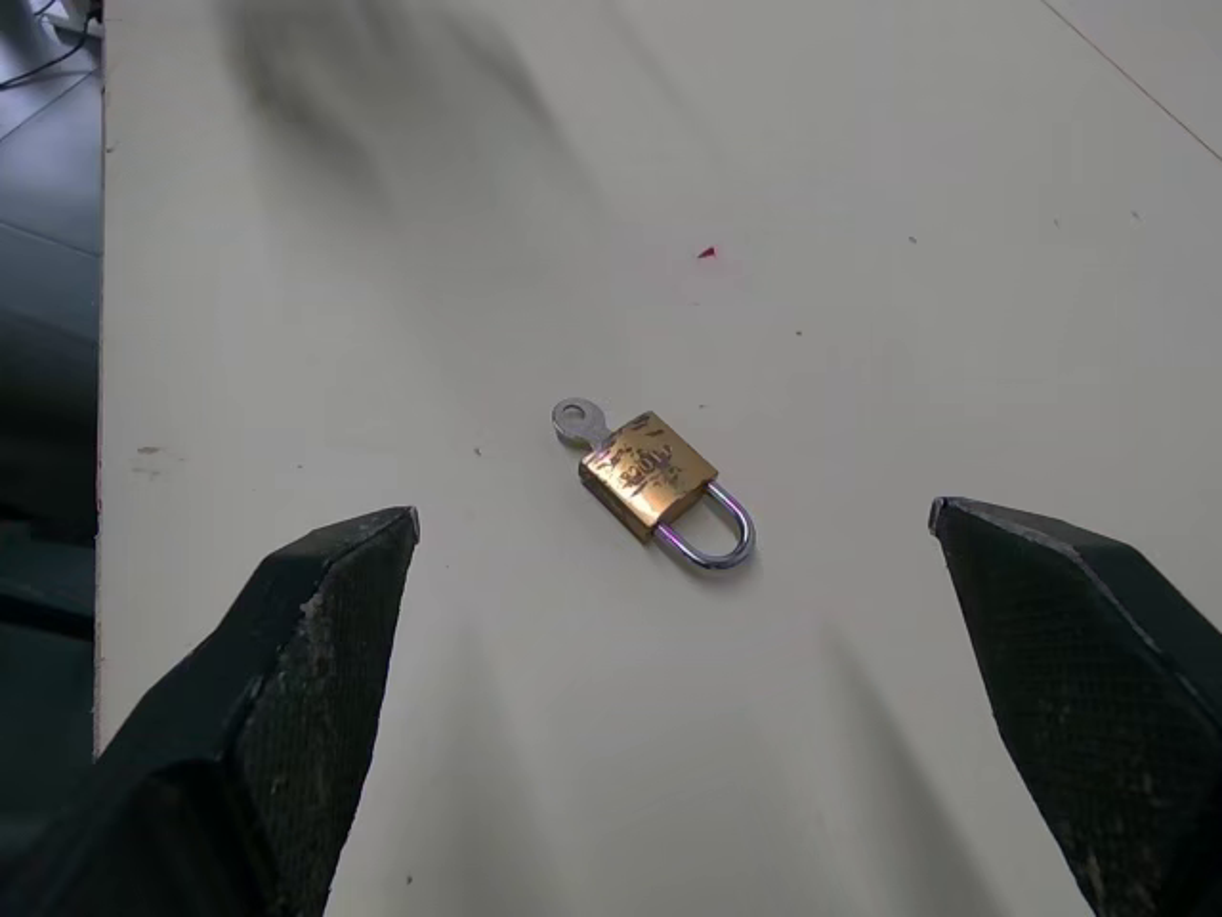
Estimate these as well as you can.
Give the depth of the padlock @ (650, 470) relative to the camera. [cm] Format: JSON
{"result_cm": 17.4}

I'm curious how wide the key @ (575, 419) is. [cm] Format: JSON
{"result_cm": 1.2}

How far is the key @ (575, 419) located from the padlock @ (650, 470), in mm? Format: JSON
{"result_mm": 24}

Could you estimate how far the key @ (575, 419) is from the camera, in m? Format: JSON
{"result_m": 0.185}

